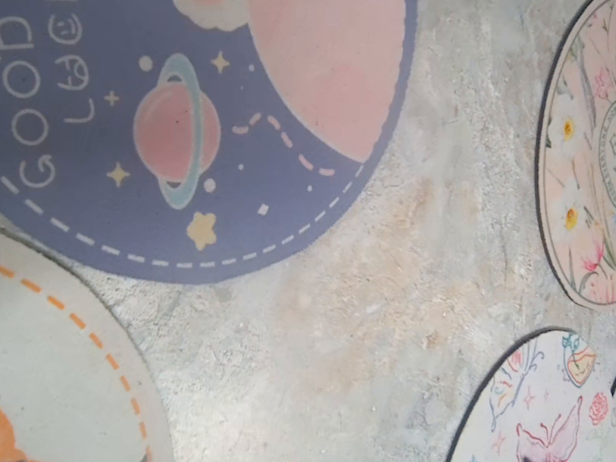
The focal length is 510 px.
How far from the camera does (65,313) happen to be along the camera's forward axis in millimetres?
139

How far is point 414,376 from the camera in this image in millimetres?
228

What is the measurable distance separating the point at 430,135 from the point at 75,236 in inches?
5.63

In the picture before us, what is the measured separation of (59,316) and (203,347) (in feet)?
0.150

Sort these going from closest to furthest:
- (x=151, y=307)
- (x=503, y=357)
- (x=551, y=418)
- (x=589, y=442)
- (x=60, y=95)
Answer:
(x=60, y=95) < (x=151, y=307) < (x=503, y=357) < (x=551, y=418) < (x=589, y=442)

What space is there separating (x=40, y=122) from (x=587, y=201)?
0.278 meters

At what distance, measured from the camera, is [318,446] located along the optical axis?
0.201m

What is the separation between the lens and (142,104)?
0.142 metres

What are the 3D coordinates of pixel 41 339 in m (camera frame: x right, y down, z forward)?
(-0.073, 0.027, 0.136)

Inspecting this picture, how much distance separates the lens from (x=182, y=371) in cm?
16.3

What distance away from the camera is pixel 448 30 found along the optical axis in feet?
0.690

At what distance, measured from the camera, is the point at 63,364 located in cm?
14.1

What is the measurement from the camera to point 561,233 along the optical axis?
280 mm

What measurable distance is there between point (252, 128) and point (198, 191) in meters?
0.027

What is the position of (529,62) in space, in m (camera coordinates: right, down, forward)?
(0.106, -0.077, 0.246)

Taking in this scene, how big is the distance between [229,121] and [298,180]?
0.107 feet

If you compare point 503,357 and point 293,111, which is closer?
point 293,111

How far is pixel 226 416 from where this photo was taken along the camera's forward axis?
0.574 ft

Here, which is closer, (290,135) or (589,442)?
(290,135)

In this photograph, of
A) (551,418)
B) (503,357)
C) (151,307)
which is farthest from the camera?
(551,418)

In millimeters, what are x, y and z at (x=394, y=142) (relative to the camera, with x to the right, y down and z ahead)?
(33, -33, 201)

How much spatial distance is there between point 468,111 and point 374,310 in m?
0.092
